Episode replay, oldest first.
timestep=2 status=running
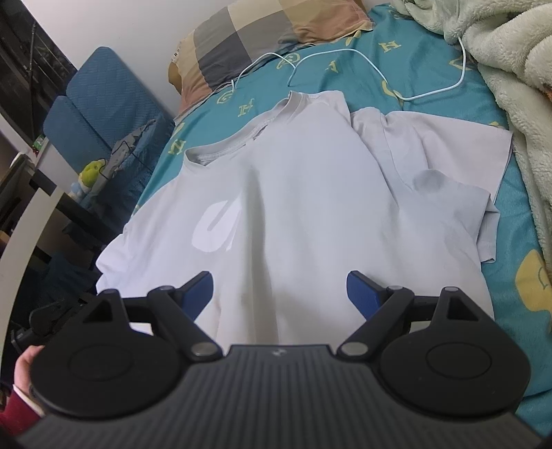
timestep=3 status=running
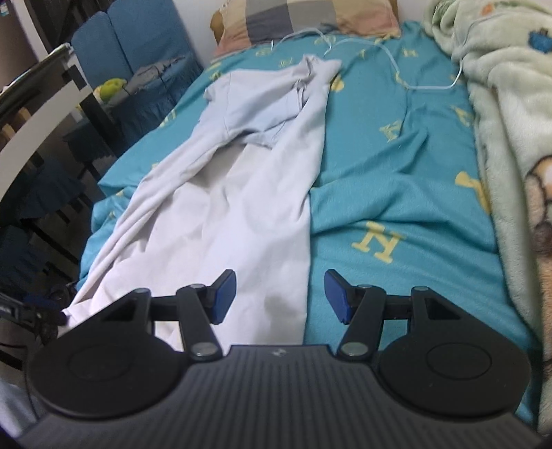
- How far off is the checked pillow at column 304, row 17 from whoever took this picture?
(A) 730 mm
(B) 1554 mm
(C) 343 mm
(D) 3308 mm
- A
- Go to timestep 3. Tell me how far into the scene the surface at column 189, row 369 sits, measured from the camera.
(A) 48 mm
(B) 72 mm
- A
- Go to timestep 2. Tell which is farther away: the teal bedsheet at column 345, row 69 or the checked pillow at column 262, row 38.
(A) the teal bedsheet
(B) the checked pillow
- B
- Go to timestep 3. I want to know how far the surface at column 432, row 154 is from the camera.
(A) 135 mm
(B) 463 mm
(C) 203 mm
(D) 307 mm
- D
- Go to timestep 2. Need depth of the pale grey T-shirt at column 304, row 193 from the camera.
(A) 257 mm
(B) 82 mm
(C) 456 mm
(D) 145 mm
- A
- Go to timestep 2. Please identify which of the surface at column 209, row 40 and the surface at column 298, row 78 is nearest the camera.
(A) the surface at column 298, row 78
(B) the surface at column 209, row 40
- A
